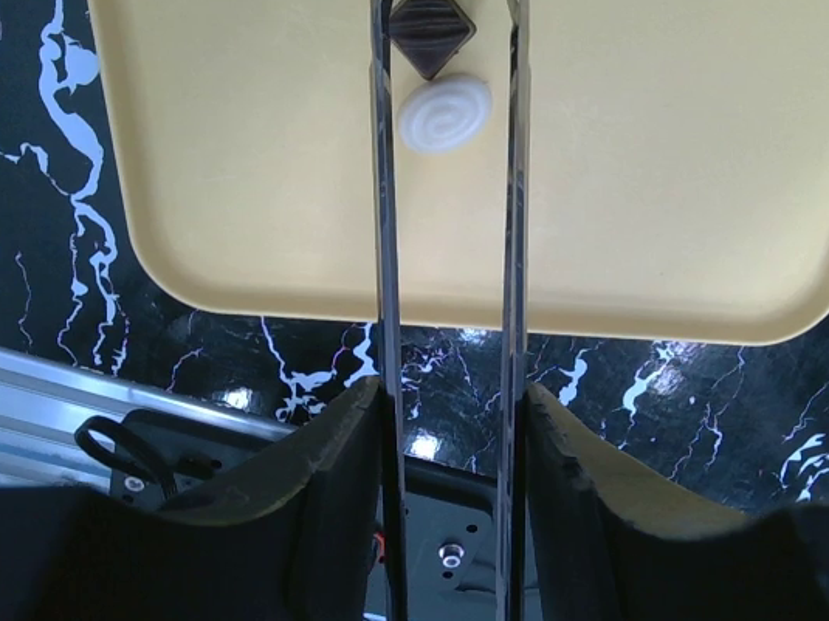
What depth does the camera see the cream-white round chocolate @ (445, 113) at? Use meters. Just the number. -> 0.228
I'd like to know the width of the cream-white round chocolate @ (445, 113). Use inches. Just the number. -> 1.4
